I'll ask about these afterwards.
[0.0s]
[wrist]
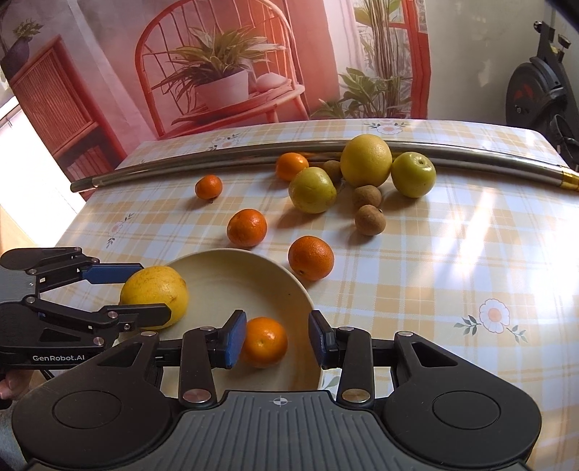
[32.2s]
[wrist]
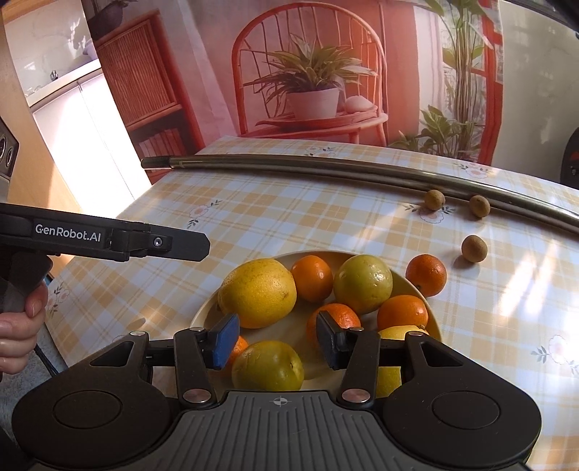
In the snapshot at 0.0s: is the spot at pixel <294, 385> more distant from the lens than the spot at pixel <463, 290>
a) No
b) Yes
a
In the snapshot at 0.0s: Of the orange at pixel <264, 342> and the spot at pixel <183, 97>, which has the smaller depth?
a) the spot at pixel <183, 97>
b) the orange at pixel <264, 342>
b
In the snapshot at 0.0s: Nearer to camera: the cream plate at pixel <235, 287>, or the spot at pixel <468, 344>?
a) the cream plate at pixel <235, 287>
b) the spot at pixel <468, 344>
b
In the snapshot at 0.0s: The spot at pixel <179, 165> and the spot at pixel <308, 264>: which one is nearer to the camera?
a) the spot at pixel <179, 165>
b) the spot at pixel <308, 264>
b
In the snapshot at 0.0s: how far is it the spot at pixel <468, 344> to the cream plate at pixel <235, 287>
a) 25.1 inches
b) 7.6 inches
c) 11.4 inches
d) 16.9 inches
b
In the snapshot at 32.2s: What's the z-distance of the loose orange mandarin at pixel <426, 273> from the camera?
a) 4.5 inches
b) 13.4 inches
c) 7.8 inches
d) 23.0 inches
c
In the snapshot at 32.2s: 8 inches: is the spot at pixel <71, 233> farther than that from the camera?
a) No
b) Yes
a
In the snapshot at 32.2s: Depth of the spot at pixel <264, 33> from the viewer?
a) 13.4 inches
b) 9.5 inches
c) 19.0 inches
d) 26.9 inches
c
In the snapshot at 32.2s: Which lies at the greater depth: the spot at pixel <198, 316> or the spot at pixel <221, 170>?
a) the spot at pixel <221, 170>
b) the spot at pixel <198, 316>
a
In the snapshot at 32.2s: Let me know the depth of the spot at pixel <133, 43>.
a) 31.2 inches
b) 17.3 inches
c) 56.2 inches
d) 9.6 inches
b
